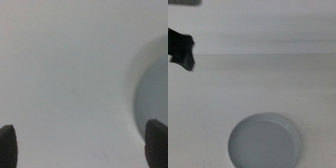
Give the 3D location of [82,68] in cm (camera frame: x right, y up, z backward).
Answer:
(-0.2, 2.6, -36.2)

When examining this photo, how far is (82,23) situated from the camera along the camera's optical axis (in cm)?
36.7

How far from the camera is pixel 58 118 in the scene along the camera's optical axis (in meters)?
0.355

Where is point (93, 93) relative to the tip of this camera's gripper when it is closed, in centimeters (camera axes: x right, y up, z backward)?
(1.5, 1.3, -24.1)

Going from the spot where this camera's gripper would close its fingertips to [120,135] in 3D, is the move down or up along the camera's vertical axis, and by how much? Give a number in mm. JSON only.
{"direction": "down", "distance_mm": 56}

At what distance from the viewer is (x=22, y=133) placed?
351 mm

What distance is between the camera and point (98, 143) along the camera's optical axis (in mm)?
354

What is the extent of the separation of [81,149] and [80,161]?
2.0cm

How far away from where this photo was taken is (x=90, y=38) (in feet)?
1.202

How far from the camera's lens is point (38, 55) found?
0.361 metres

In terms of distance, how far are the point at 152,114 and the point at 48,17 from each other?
241 mm

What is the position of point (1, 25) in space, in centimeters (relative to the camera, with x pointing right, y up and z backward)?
(-14.2, 10.1, -36.2)

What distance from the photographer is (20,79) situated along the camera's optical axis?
357 millimetres

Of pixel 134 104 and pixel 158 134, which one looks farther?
pixel 134 104

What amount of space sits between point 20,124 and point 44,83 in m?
0.079

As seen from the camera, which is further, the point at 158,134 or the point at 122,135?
the point at 122,135

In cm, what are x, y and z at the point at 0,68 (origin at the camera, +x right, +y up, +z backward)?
(-14.3, 2.7, -35.7)

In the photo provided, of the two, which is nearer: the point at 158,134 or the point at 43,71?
the point at 158,134

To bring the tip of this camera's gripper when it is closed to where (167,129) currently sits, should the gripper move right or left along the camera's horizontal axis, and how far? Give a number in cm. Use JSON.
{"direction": "right", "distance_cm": 4.0}

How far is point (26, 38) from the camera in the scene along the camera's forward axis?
14.26 inches

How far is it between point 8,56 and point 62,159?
19.7 cm

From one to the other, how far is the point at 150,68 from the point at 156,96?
48 millimetres

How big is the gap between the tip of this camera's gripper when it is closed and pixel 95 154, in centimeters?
25.1

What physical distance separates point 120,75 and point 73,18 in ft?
0.420

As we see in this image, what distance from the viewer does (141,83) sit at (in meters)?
0.354
